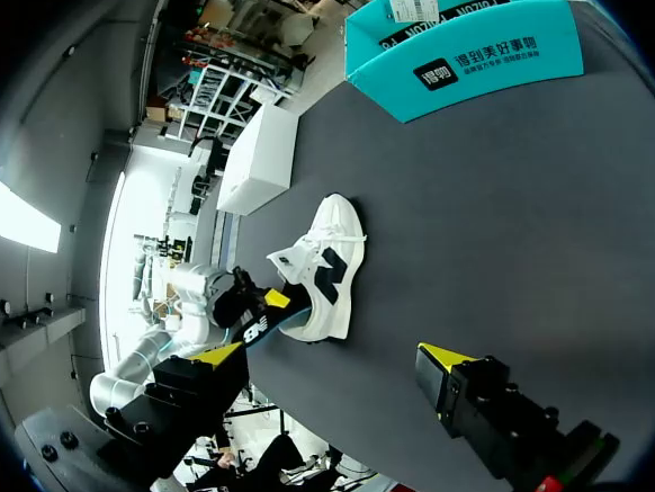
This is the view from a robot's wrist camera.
How far off is the surface at (465, 283) from whoever took this picture?
28.2 centimetres
Need depth of the surface at (457, 123) from the camera.
31.4 centimetres
For the surface at (456, 279) and the surface at (226, 430), which is farther from the camera?
The surface at (226, 430)
I need the actual distance from the surface at (226, 430) to the surface at (465, 283), not the on-screen one.
546.4 centimetres
Find the real distance, not the image one, between the surface at (457, 123) and the surface at (267, 72).
346.6 centimetres
How much distance separates the camera from the surface at (349, 75)?
30.1 centimetres
between the surface at (267, 72) and the surface at (457, 168) which is further from camera
The surface at (267, 72)
